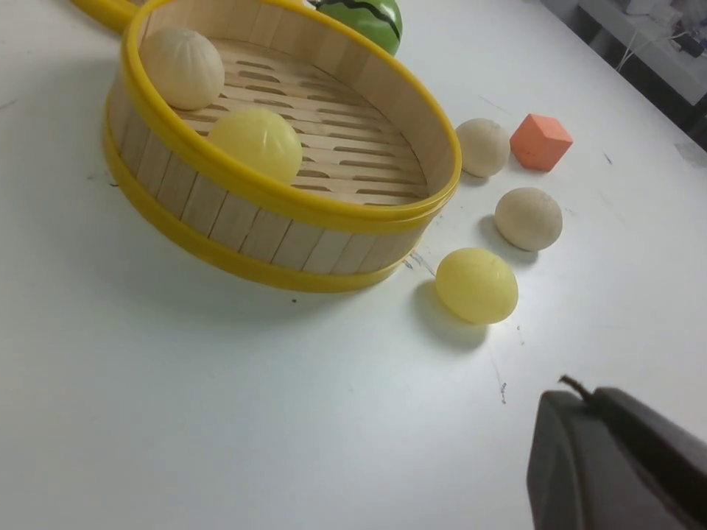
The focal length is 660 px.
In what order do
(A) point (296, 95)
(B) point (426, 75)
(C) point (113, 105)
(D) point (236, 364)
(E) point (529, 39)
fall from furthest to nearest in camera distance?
1. (E) point (529, 39)
2. (B) point (426, 75)
3. (A) point (296, 95)
4. (C) point (113, 105)
5. (D) point (236, 364)

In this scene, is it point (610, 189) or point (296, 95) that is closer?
point (296, 95)

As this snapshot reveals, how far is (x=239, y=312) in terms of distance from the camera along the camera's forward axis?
357 millimetres

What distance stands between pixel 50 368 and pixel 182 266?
0.09 m

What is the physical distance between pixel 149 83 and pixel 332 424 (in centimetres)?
20.2

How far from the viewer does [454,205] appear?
52.6 cm

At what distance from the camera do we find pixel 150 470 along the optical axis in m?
0.28

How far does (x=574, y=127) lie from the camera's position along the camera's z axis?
0.74 meters

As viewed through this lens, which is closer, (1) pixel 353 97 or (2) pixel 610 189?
(1) pixel 353 97

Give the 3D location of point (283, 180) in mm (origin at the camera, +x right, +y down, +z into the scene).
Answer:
(-39, -48, 374)

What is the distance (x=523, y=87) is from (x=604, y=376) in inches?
15.82

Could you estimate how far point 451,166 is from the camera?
442 millimetres

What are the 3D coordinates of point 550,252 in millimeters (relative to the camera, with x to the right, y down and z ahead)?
(157, -10, 542)

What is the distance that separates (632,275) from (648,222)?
110 millimetres

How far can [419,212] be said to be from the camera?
384 mm

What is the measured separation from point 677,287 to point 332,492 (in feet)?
1.37

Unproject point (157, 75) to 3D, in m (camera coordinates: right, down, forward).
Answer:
(-0.113, -0.110, 0.383)

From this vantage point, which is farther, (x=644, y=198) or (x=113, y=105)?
(x=644, y=198)

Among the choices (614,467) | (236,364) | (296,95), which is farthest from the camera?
(296,95)

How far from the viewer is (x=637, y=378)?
0.48 metres

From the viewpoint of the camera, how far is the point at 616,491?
0.09 metres

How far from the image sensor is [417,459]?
13.56 inches

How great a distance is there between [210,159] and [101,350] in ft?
0.35
